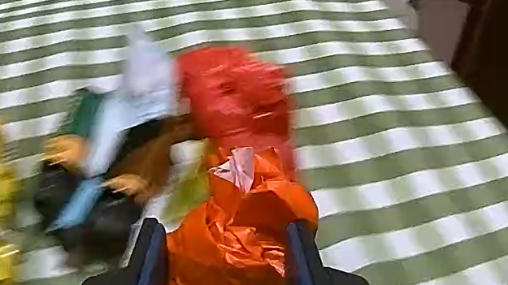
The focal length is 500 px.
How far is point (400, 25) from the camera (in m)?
0.342
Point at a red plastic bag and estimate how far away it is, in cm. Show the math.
Position in the image: (233, 91)
Opposite edges: (193, 121), (288, 107)
Size in the image = √((288 - 193)² + (121 - 107)²) = 96 px
Real size ≈ 4.1 cm
Distance = focal length × real size / size in the image = 500 × 4.1 / 96 = 21.4 cm
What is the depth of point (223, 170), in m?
0.129
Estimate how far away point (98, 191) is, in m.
0.196
